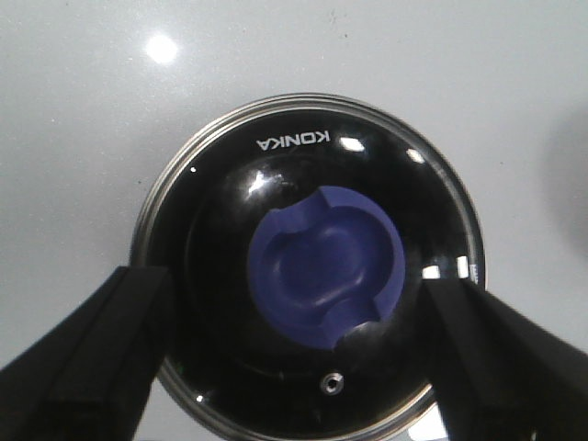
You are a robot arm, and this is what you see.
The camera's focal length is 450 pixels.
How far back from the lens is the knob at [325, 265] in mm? 177 millimetres.
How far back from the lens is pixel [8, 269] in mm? 292 millimetres.
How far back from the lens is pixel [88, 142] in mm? 305 millimetres.
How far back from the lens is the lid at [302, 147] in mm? 217 millimetres.
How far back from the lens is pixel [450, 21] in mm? 334 millimetres.
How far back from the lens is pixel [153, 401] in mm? 287 millimetres.
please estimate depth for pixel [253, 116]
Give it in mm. 223 millimetres.
